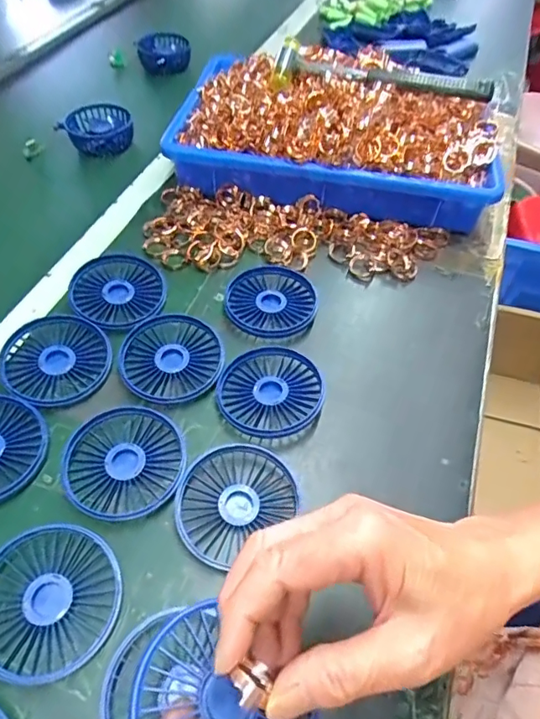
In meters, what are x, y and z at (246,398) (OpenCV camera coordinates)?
(-0.020, 0.032, 0.409)

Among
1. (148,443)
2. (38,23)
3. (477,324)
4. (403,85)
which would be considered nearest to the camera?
(148,443)

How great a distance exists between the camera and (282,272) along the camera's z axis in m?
0.495

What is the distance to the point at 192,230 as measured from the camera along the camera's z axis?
535 millimetres

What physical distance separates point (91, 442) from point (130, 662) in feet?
0.502

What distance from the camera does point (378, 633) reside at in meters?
0.209

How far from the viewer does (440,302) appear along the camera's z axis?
497 mm

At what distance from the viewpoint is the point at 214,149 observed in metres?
0.540

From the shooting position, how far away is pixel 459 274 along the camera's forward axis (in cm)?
52.0

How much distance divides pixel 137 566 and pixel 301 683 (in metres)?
0.170

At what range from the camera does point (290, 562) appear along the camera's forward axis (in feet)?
0.690

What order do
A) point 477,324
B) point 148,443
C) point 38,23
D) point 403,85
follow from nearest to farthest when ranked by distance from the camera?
point 148,443 < point 477,324 < point 403,85 < point 38,23

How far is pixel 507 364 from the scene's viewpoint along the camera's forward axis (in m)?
0.869

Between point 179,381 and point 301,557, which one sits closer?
point 301,557

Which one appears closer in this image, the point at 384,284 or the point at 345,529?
the point at 345,529

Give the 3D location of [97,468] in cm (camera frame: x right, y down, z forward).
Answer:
(-12.7, 8.0, 36.7)

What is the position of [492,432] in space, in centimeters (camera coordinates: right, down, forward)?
(36.6, 12.1, 82.0)

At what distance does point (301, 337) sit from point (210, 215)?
7.11 inches

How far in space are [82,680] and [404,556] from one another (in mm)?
216

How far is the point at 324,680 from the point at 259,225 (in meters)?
0.441

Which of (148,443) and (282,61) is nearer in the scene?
(148,443)

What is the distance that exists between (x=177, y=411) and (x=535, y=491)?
595mm

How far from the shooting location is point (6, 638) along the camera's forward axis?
12.01 inches
